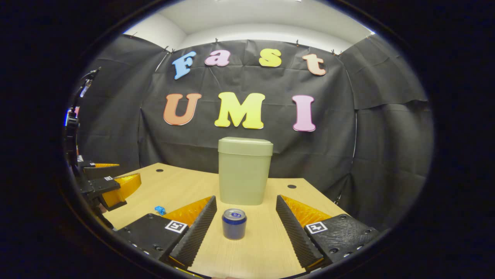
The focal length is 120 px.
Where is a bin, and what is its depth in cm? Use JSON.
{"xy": [244, 170], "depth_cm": 43.0}
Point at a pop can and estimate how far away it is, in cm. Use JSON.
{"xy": [234, 224], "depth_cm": 21.6}
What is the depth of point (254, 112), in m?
0.853
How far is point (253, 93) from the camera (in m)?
0.854
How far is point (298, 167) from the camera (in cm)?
82.8
